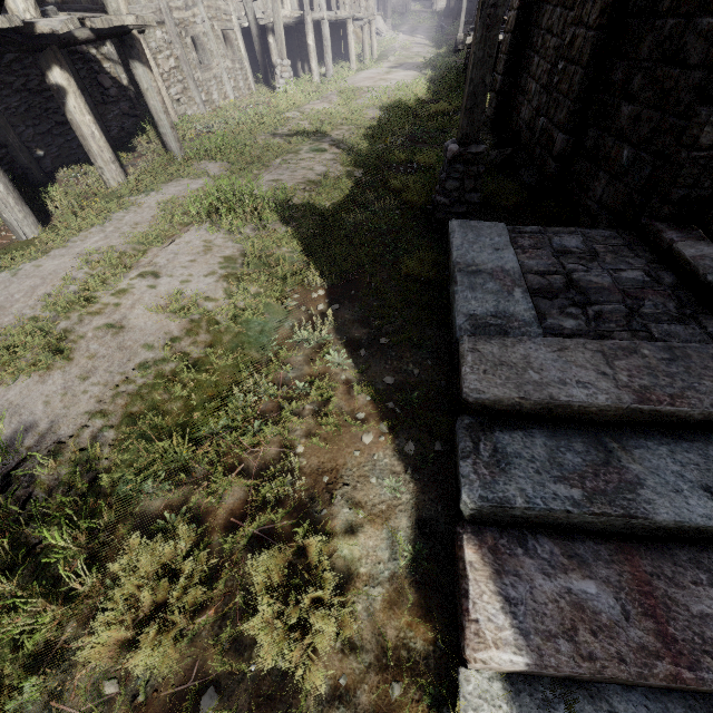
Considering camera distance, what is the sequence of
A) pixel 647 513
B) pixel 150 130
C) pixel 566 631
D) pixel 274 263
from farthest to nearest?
1. pixel 150 130
2. pixel 274 263
3. pixel 647 513
4. pixel 566 631

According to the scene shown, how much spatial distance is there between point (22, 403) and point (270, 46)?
22.7 metres

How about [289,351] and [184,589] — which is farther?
[289,351]

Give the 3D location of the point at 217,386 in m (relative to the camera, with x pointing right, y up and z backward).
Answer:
(-1.40, -0.30, -3.61)

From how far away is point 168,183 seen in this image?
24.3 ft

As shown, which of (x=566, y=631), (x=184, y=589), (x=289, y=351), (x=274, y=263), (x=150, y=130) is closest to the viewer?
(x=566, y=631)

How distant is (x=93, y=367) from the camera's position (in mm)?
3666

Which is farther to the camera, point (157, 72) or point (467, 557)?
point (157, 72)

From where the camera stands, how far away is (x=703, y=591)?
213 cm

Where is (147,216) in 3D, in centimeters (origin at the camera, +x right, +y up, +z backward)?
(-367, 246, -627)

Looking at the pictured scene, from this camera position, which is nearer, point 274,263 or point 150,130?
point 274,263

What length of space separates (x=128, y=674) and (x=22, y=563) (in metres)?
1.08

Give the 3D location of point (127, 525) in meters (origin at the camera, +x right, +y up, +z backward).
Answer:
(-1.80, -1.33, -2.80)

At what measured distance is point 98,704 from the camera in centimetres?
211

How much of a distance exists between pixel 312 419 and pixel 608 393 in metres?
2.44

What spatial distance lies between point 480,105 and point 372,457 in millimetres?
5011

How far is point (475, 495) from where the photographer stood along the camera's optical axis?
89.7 inches

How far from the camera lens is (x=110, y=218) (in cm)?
604

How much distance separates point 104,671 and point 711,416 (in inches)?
173

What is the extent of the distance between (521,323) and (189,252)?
4.70 meters

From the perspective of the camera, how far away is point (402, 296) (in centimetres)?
464

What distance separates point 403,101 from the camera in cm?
1290

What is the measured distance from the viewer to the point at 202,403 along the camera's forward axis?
11.3 feet
